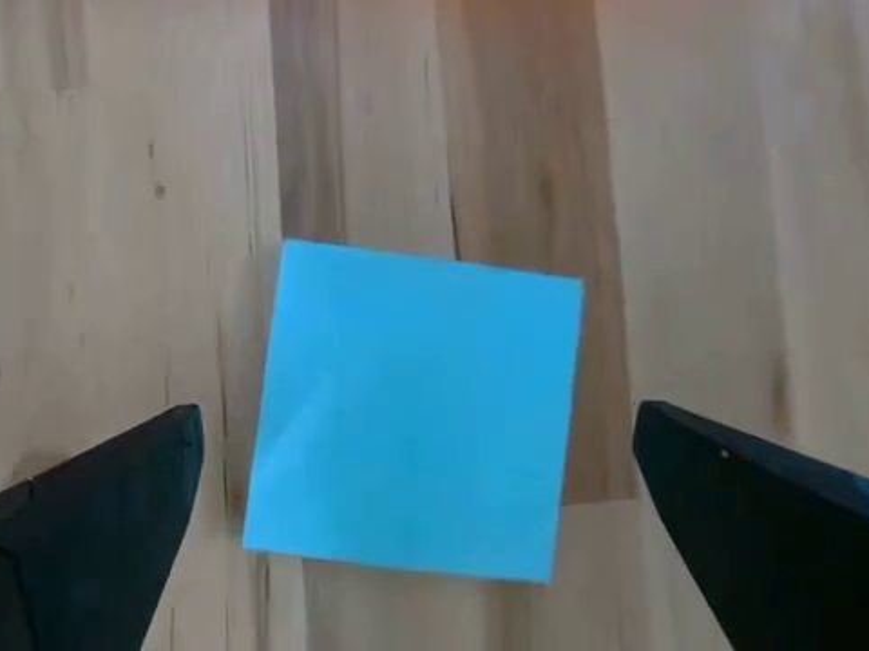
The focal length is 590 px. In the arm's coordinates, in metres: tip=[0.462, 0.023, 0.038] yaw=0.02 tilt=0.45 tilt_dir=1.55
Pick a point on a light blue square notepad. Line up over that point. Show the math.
Light blue square notepad: pixel (415, 425)
Spot straight below the gripper: (412, 417)
Error right in the picture ≈ 0.001 m
Error up in the picture ≈ -0.002 m
Picture right, in the arm's axes = (cos(yaw), sin(yaw)) = (cos(0.02), sin(0.02)) = (1.000, 0.020)
Picture up, in the arm's axes = (-sin(yaw), cos(yaw)) = (-0.020, 1.000)
Move = error right × picture right + error up × picture up = 0.001 × (1.000, 0.020) + (-0.002) × (-0.020, 1.000) = (0.001, -0.002) m
Target = tip + move = (0.462, 0.023) + (0.001, -0.002) = (0.463, 0.021) m
Length of the move = √(0.001² + (-0.002)²) = 0.002 m
Lined up before the move (within 0.02 m)? 0.002 < 0.02, so yes
